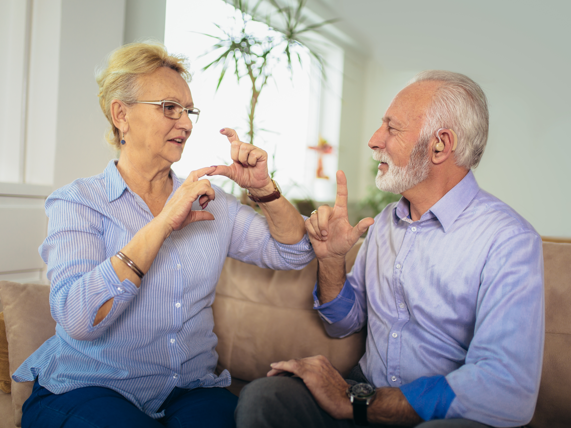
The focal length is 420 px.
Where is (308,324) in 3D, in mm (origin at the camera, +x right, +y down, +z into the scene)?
(87, 409, 1554)

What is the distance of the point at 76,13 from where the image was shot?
215 centimetres

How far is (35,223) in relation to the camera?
209 centimetres

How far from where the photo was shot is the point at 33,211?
2075 mm

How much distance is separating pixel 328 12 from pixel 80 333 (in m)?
5.09

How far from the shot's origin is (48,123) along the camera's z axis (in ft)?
6.99

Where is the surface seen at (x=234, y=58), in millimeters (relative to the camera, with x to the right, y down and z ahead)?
(-310, -943, 2539)

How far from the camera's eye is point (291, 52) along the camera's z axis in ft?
9.40

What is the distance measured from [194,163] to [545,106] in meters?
3.61

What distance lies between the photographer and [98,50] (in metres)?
2.27

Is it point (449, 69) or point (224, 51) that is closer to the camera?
point (224, 51)

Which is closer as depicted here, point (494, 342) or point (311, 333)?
point (494, 342)

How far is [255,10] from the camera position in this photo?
288 cm

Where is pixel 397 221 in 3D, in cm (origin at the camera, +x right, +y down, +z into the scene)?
(36, 2, 135)

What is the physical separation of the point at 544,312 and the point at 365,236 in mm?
1848

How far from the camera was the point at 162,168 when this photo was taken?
4.50ft

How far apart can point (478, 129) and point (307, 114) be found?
4.15 metres

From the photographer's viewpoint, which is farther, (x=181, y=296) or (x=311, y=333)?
(x=311, y=333)

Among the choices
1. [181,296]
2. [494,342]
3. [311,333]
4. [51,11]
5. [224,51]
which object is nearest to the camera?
[494,342]

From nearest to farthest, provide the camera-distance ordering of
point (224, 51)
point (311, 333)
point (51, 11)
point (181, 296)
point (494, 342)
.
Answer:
point (494, 342)
point (181, 296)
point (311, 333)
point (51, 11)
point (224, 51)

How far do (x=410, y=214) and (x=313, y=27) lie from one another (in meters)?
1.66

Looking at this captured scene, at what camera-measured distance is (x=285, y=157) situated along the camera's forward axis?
4.96m

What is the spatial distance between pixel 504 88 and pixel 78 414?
491 centimetres
